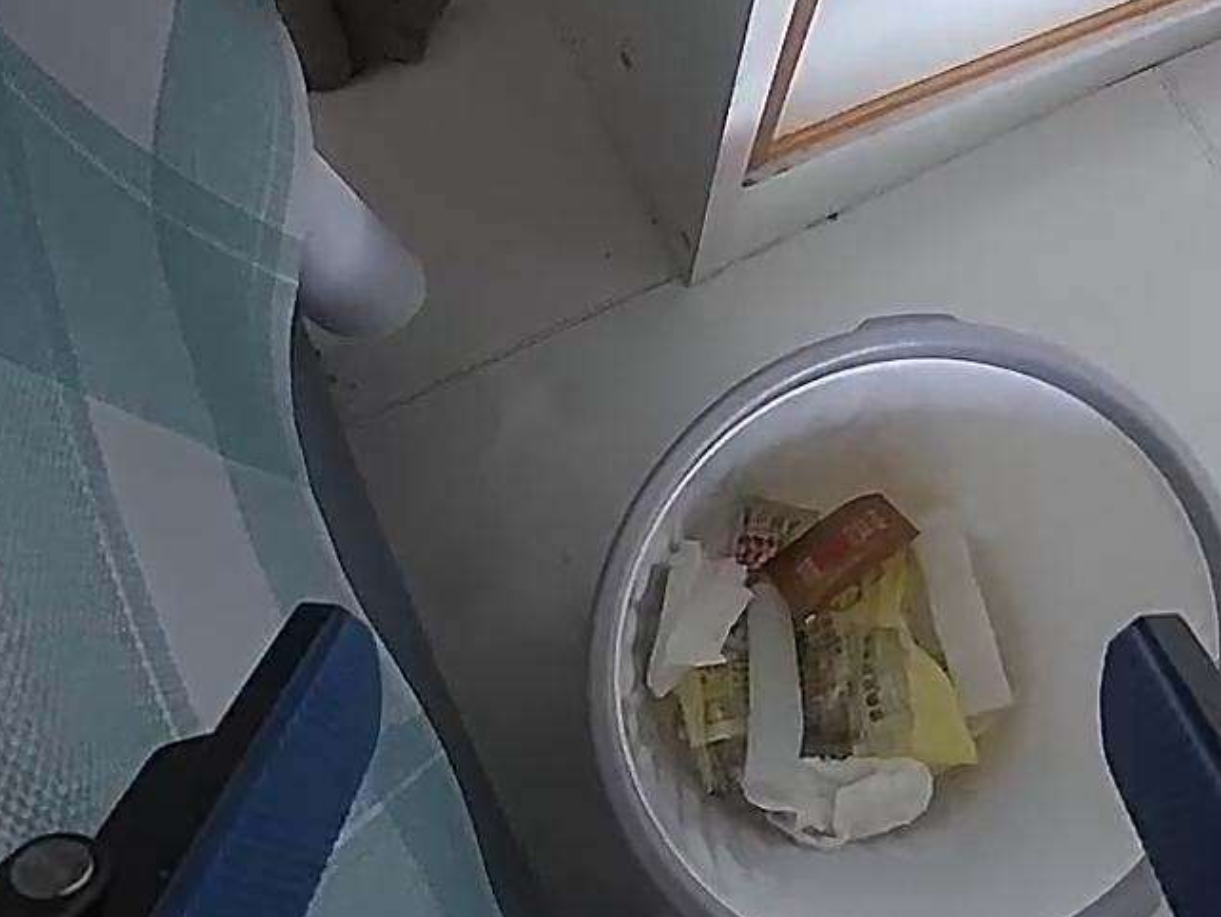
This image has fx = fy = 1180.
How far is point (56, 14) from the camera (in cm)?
20.9
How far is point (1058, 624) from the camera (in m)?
0.452
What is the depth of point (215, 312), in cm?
27.7
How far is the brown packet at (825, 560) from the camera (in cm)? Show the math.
Real span ≈ 6.3 cm
Opposite edges: (780, 593), (899, 508)
Span in the image = √((899 - 780)² + (593 - 508)²) = 146 px
Depth = focal length · real span / span in the image = 1180 · 6.3 / 146 = 50.9 cm
